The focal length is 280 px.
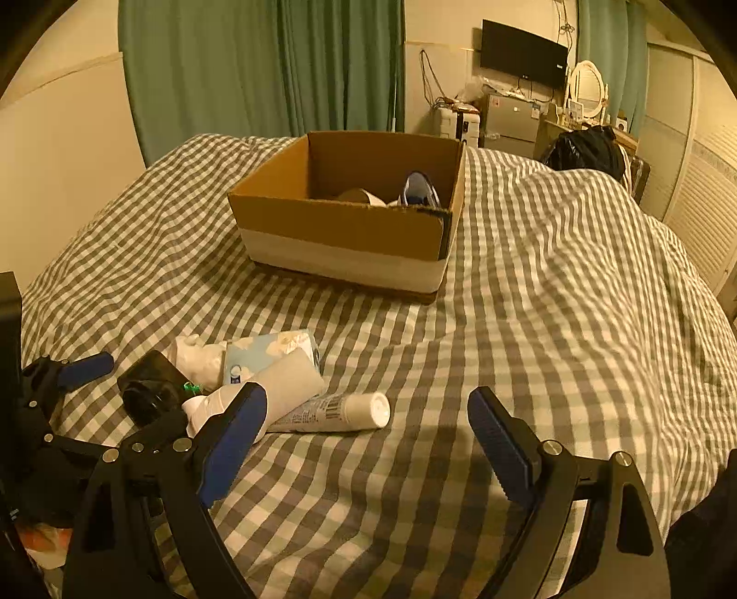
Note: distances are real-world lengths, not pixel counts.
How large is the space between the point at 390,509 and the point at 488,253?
0.888 ft

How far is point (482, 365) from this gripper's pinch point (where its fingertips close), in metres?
0.071

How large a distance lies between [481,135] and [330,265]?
71.89 inches

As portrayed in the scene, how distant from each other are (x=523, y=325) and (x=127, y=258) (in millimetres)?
412

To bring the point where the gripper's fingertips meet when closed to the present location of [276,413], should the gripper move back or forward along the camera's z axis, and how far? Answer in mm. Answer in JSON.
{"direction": "forward", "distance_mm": 28}

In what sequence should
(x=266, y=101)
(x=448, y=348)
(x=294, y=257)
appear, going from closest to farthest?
(x=448, y=348), (x=294, y=257), (x=266, y=101)

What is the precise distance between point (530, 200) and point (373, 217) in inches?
10.56

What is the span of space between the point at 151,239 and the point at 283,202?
20.5 cm

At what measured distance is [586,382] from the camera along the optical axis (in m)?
0.111

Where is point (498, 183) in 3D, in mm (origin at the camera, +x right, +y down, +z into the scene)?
(195, -189, 364)

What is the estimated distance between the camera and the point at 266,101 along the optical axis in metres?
1.398

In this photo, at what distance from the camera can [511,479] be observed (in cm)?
6.6

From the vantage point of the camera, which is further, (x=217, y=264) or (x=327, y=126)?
(x=327, y=126)

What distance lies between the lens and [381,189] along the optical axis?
370 mm

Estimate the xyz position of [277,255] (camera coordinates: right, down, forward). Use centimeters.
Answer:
(-9.2, -5.5, 27.4)

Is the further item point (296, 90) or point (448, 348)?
point (296, 90)

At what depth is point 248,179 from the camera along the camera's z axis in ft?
0.832

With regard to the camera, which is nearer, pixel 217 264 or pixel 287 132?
pixel 217 264

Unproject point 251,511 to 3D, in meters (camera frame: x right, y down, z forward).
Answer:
(-0.059, 0.102, 0.108)

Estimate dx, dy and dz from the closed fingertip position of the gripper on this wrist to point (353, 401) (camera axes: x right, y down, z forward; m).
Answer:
(-0.009, 0.011, 0.014)

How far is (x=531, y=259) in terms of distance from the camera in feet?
0.803

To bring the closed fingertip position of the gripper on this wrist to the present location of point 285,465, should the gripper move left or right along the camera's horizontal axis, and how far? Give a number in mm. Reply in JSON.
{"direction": "left", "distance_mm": 47}

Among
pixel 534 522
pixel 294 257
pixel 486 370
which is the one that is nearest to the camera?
pixel 534 522

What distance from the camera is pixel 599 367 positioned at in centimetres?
11.8

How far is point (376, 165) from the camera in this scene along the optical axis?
344mm

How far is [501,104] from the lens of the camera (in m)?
1.294

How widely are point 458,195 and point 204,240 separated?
1.030ft
